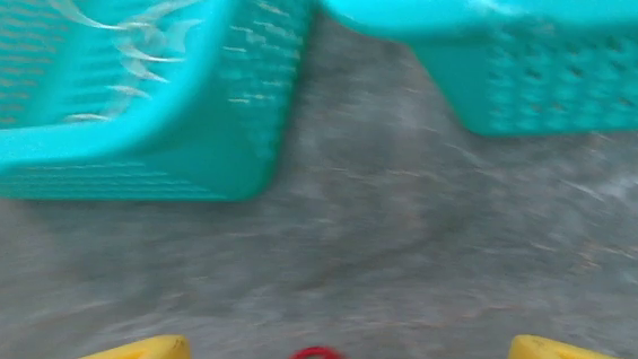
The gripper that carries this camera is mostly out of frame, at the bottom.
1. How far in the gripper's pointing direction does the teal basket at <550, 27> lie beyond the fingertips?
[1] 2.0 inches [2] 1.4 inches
[2] 1.4 inches
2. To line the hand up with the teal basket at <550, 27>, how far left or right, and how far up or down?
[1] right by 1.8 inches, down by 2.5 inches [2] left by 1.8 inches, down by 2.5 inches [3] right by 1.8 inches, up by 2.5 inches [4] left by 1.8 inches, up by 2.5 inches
[3] right by 1.8 inches, up by 2.5 inches
